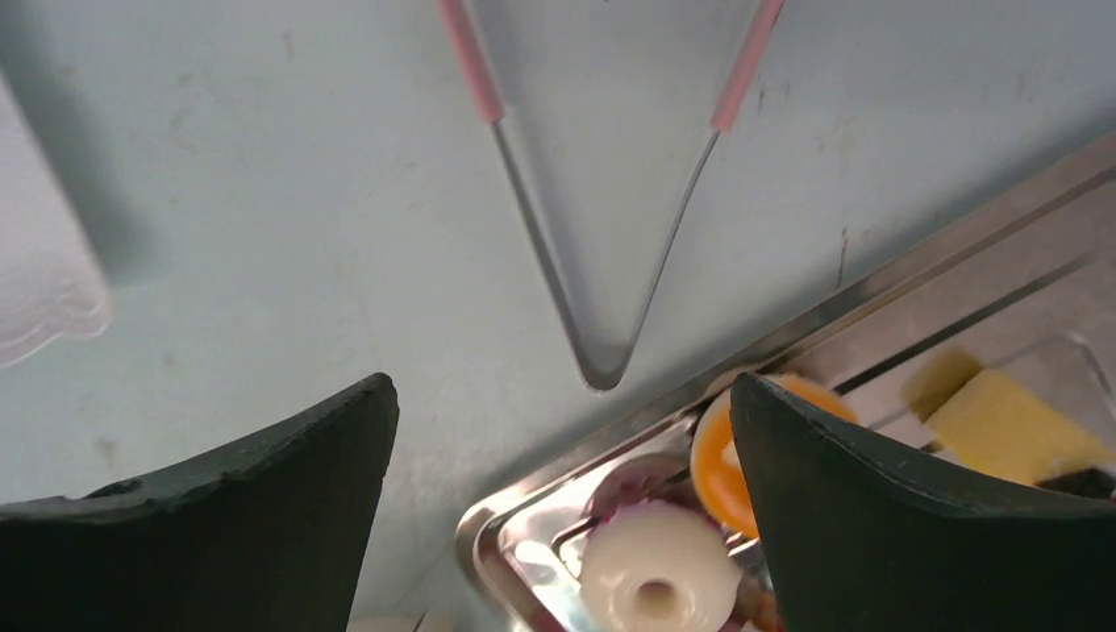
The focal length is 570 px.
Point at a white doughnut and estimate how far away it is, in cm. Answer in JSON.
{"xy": [661, 573], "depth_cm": 23.9}
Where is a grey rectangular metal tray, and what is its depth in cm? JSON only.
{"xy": [998, 292], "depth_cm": 22.0}
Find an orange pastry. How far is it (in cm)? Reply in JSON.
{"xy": [715, 461], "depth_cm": 22.2}
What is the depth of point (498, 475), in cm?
27.4
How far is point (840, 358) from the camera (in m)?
0.23
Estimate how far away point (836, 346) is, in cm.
23.3
